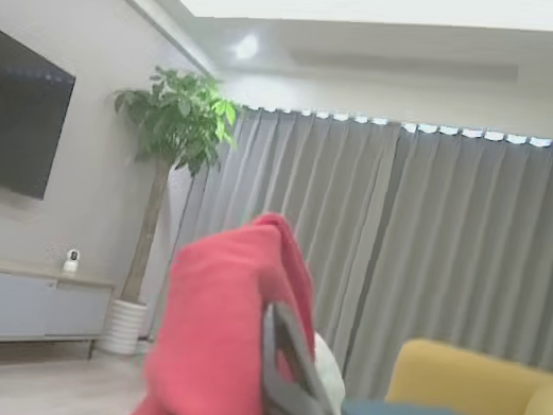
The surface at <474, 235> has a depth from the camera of 3.54 metres.
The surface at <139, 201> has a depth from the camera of 3.78 metres.
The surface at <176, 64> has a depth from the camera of 3.98 metres.
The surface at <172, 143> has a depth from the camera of 3.60 metres.
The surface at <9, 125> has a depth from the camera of 2.64 metres.
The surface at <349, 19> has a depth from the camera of 3.38 metres.
